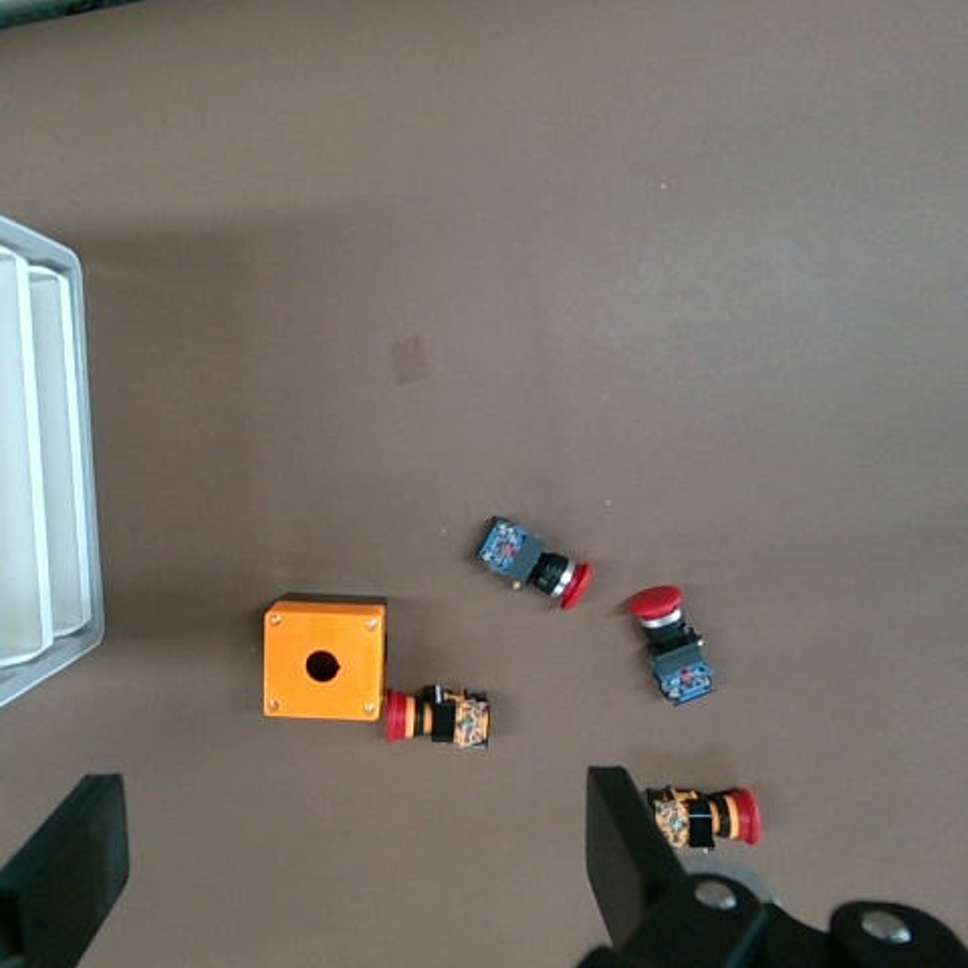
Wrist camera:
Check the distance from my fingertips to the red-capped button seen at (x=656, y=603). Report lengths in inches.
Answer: 16.5
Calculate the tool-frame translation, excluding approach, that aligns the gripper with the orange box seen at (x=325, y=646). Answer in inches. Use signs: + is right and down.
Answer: -1.8, 2.8
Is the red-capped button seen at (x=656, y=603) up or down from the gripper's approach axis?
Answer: down
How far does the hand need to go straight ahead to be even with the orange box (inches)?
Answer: 13.7
